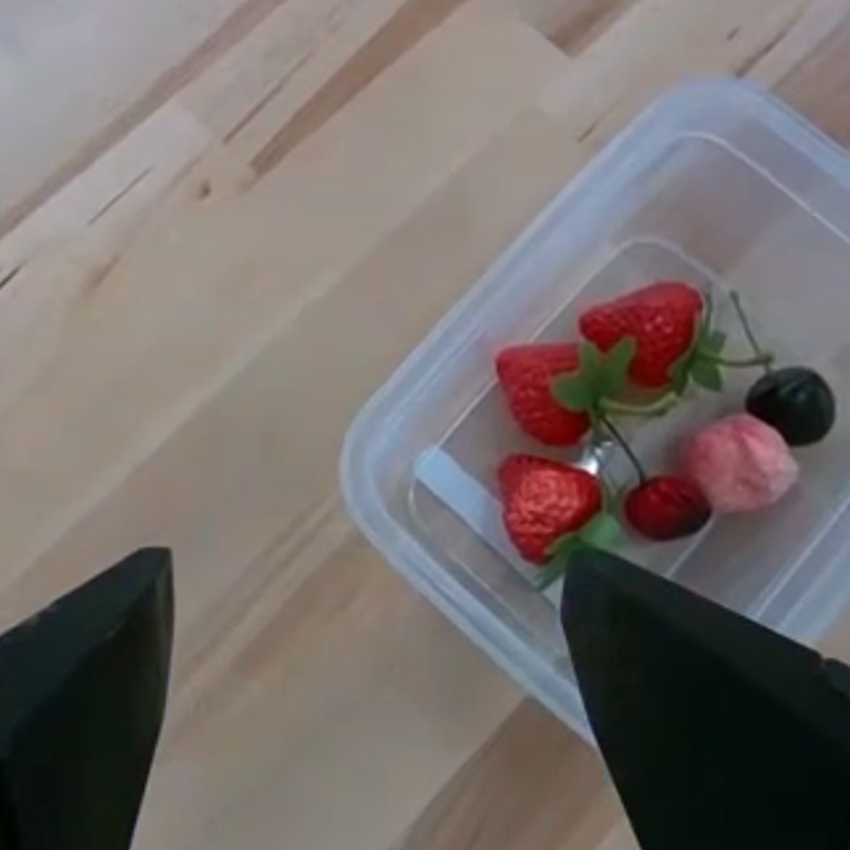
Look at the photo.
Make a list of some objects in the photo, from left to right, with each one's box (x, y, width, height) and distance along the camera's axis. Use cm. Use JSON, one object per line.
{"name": "red strawberry", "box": [495, 342, 94, 105], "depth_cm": 25.8}
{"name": "red strawberry", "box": [497, 455, 106, 108], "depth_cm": 24.4}
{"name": "red strawberry", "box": [579, 282, 126, 107], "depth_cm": 25.4}
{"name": "red strawberry", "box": [621, 476, 92, 66], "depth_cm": 25.7}
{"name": "pink round fruit", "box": [682, 413, 115, 100], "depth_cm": 25.6}
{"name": "dark cherry", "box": [745, 366, 92, 81], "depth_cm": 25.9}

